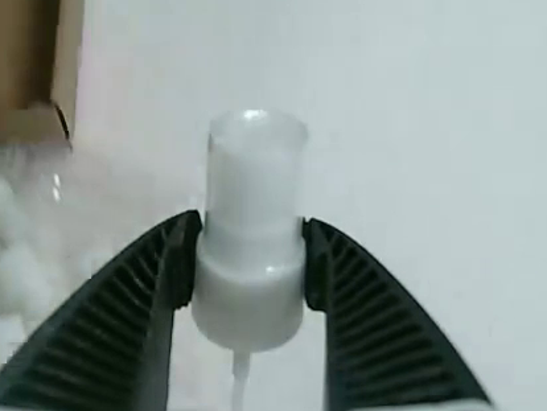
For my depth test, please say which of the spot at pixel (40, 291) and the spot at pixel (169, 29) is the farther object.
the spot at pixel (169, 29)
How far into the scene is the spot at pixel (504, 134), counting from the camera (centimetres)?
40.1 cm
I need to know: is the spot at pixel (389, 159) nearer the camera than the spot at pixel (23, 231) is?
no
